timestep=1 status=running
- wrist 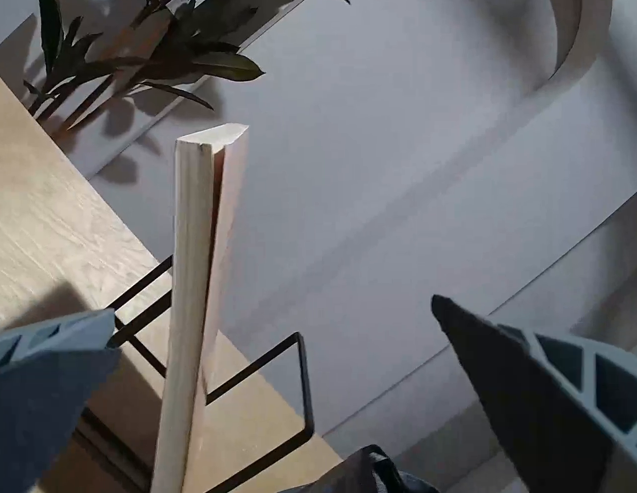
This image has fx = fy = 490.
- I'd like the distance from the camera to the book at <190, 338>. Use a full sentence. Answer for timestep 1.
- From where the picture was taken, the book at <190, 338> is about 0.22 m away.
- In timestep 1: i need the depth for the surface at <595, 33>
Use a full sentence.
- As far as I can tell, the surface at <595, 33> is 1.59 m from the camera.
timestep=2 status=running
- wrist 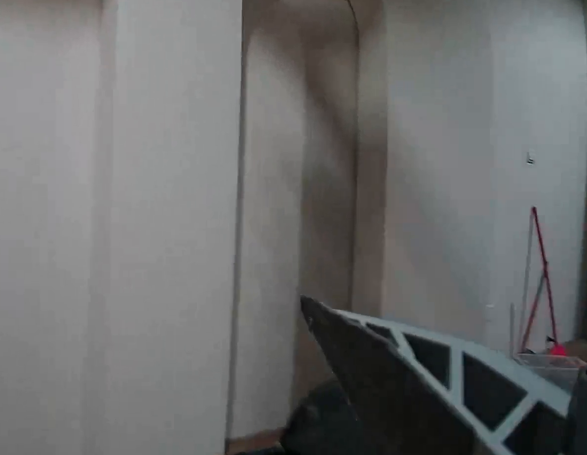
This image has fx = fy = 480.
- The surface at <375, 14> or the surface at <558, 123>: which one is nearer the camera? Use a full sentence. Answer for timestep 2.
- Of the surface at <375, 14> and the surface at <558, 123>, the one in front from the camera's view is the surface at <375, 14>.
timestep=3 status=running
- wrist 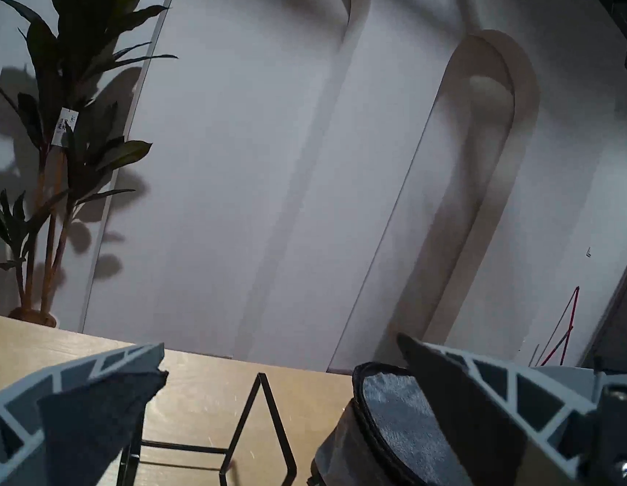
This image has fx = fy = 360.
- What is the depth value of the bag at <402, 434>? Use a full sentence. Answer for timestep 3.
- The photo places the bag at <402, 434> at a depth of 0.36 m.
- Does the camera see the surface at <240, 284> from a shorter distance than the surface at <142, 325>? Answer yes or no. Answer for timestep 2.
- No.
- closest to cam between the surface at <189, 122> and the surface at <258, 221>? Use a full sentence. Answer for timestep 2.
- Depth-wise, of the surface at <189, 122> and the surface at <258, 221>, the nearer is the surface at <189, 122>.
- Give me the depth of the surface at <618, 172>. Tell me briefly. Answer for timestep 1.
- The surface at <618, 172> is at a depth of 1.70 m.
